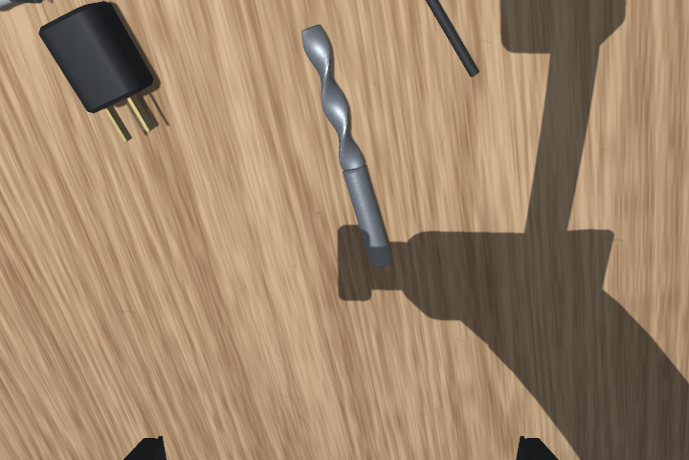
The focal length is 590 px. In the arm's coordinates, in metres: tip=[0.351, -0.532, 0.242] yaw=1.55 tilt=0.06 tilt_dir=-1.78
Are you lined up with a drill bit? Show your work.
Drill bit: at (347, 149)
Where the gripper would land: (363, 177)
Offset right in the image ≈ -0.008 m
Offset up in the image ≈ 0.015 m
Image right, in the arm's axes = (cos(yaw), sin(yaw)) = (cos(1.55), sin(1.55)) = (0.021, 1.000)
Image up, in the arm's axes = (-sin(yaw), cos(yaw)) = (-1.000, 0.021)
Move = offset right × image right + offset up × image up = -0.008 × (0.021, 1.000) + 0.015 × (-1.000, 0.021) = (-0.015, -0.008) m
Goal = tip + move = (0.351, -0.532) + (-0.015, -0.008) = (0.336, -0.540) m
Length of the move = √((-0.015)² + (-0.008)²) = 0.017 m
Lined up (within 0.02 m)? 0.017 < 0.02, so yes
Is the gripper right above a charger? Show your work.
Charger: at (100, 61)
Where the gripper would land: (363, 177)
Offset right in the image ≈ -0.116 m
Offset up in the image ≈ 0.059 m
Image right, in the arm's axes = (cos(yaw), sin(yaw)) = (cos(1.55), sin(1.55)) = (0.021, 1.000)
Image up, in the arm's axes = (-sin(yaw), cos(yaw)) = (-1.000, 0.021)
Move = offset right × image right + offset up × image up = -0.116 × (0.021, 1.000) + 0.059 × (-1.000, 0.021) = (-0.061, -0.115) m
Goal = tip + move = (0.351, -0.532) + (-0.061, -0.115) = (0.290, -0.647) m
Length of the move = √((-0.061)² + (-0.115)²) = 0.130 m
Lined up (within 0.02 m)? 0.130 ≥ 0.02, so no
